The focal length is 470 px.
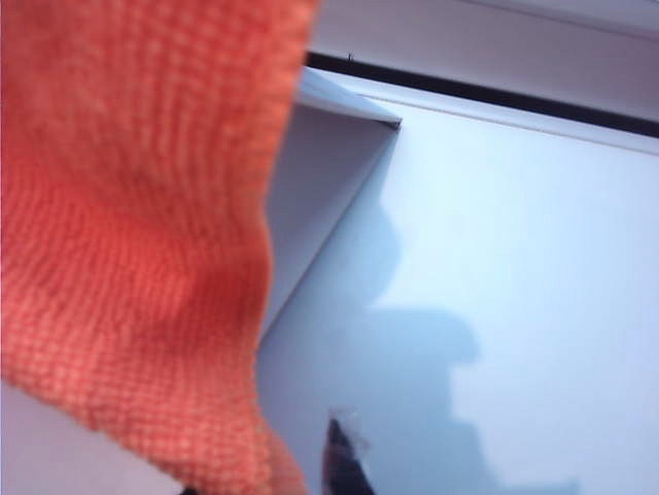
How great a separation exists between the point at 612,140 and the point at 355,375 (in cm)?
23.3

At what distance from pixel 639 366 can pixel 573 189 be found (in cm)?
11.1

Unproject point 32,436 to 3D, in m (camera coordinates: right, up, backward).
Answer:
(-0.140, -0.088, -0.217)

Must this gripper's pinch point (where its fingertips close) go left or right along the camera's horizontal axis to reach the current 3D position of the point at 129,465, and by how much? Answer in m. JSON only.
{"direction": "left", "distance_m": 0.086}

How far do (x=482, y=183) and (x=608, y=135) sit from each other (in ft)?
0.325

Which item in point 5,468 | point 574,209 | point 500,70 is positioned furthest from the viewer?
point 500,70

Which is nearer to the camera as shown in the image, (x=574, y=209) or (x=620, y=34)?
(x=574, y=209)

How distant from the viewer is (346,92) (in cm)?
29.1

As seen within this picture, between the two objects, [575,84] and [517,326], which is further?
[575,84]

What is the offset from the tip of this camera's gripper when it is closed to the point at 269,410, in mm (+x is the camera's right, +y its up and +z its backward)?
(-24, -44, -136)

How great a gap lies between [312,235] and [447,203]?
0.284ft

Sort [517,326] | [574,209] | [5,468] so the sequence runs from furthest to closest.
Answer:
[574,209], [517,326], [5,468]

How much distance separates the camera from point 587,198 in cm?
29.6

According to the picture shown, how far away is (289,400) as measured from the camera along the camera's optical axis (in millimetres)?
234

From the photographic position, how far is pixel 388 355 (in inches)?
9.75

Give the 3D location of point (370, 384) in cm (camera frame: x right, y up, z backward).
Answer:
(1.8, -7.1, -24.1)

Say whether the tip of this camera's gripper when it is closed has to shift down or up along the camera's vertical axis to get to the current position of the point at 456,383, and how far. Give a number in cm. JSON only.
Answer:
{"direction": "down", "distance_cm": 3.4}

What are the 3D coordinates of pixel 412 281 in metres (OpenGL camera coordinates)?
(0.044, -0.020, -0.265)

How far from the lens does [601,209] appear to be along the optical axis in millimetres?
294

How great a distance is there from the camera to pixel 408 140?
0.987 feet

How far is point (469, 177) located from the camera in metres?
0.294

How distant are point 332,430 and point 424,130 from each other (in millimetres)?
191

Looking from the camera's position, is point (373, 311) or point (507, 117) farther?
point (507, 117)

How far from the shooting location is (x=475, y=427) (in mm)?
237

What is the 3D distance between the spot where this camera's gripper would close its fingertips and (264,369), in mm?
148

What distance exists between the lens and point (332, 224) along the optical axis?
27.3cm

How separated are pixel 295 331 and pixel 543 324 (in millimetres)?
138
